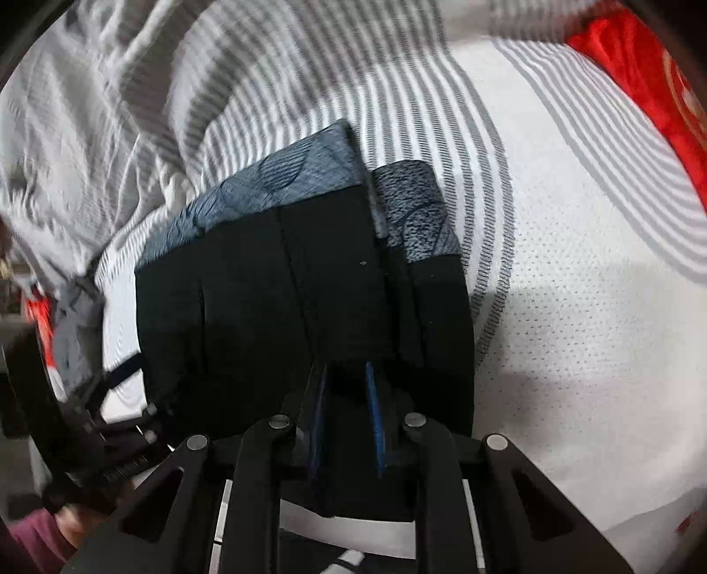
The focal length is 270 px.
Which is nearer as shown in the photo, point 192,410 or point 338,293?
point 338,293

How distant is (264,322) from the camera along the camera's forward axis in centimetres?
13.6

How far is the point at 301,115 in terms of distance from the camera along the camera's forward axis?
21.5cm

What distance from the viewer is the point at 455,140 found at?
14.7cm

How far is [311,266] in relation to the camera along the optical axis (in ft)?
0.40

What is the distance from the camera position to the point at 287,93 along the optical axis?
0.672 ft

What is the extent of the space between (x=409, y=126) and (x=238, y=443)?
0.21 m

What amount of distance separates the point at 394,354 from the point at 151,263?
21.3 cm

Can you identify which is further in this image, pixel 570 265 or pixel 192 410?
pixel 192 410

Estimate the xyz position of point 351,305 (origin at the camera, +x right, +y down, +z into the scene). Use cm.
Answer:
(0.0, 0.2, 11.5)

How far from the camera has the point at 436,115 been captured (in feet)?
0.51

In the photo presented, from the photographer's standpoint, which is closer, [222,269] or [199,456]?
[199,456]

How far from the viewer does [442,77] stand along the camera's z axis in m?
0.16

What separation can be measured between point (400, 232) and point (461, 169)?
0.259 feet

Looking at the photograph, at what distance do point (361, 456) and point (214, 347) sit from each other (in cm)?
10.9

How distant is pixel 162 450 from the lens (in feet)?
0.43

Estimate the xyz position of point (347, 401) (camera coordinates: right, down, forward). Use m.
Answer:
(-0.001, 0.043, 0.113)

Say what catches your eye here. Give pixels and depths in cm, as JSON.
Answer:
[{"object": "pants", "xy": [274, 318], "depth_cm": 13.3}]
